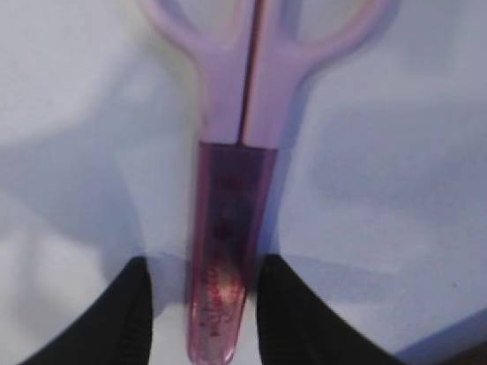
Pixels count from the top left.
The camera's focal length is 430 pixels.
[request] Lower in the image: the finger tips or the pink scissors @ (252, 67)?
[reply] The finger tips.
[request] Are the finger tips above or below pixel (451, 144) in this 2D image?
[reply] Below.
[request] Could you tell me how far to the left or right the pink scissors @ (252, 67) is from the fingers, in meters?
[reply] 0.012 meters to the right.
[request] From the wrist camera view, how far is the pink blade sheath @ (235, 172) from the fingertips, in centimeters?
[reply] 3.4 centimeters.
